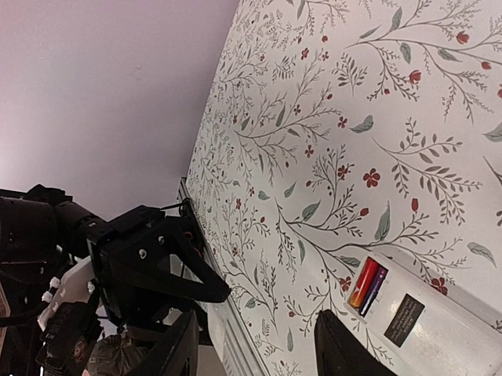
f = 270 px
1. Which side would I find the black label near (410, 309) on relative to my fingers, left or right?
right
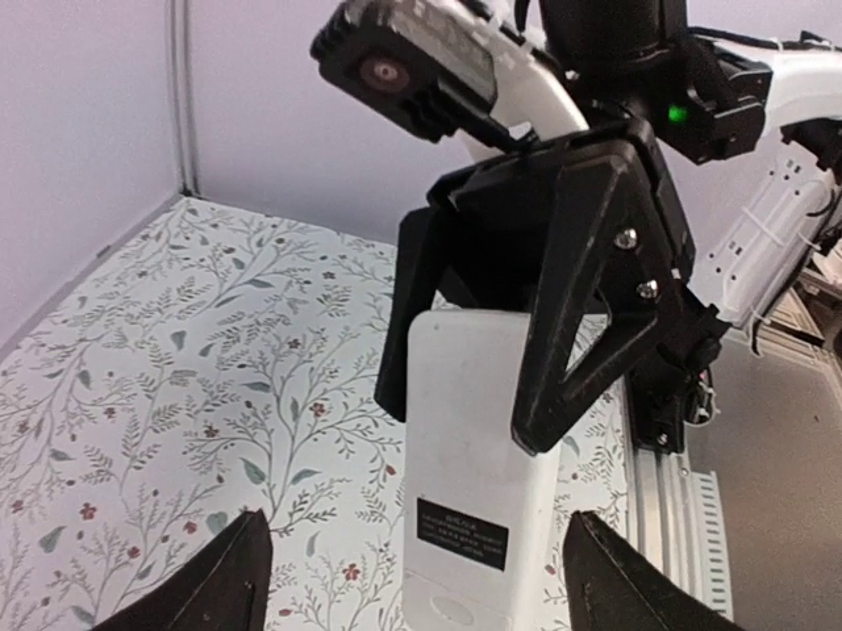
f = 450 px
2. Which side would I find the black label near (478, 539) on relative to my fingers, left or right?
right
